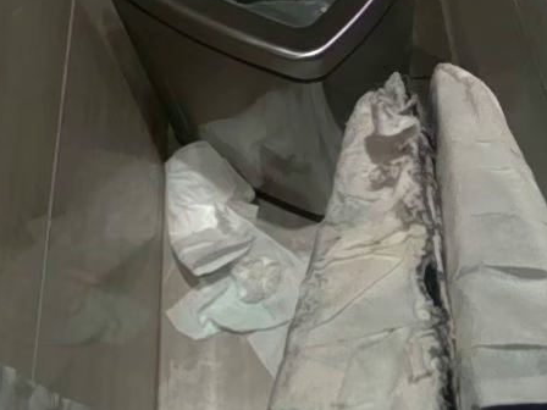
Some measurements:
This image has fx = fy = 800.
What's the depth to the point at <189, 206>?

It's about 71.3 cm away.

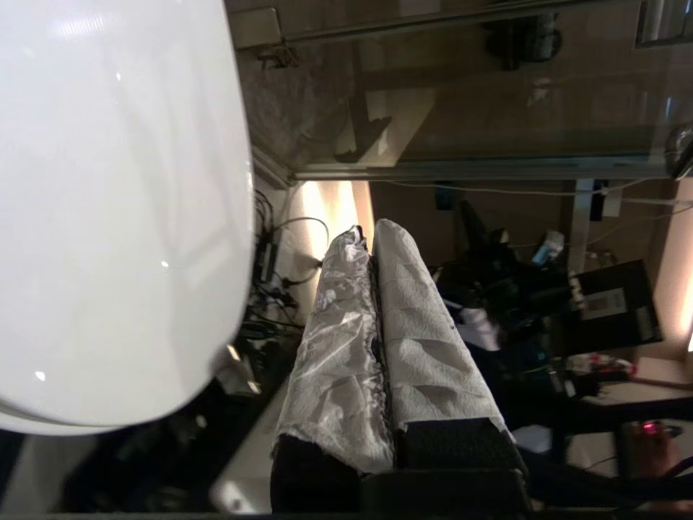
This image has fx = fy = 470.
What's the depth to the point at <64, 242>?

It's about 29.9 cm away.

